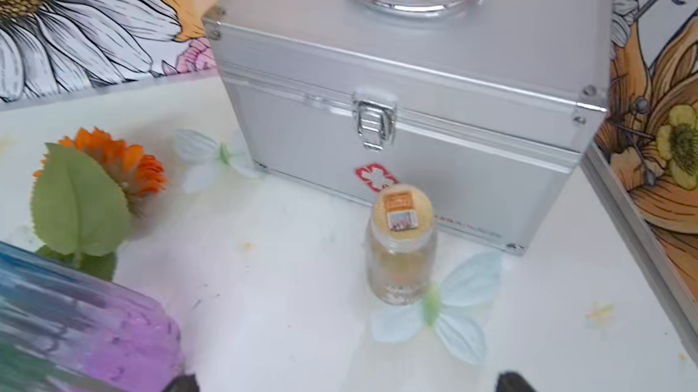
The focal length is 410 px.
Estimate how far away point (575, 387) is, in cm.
28.3
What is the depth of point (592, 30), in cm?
24.7
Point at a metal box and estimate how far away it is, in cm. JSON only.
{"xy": [448, 90], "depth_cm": 24.5}
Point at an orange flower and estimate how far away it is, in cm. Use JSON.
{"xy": [130, 166], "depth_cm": 35.5}
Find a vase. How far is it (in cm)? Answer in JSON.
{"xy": [16, 352], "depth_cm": 19.4}
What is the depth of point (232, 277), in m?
0.34
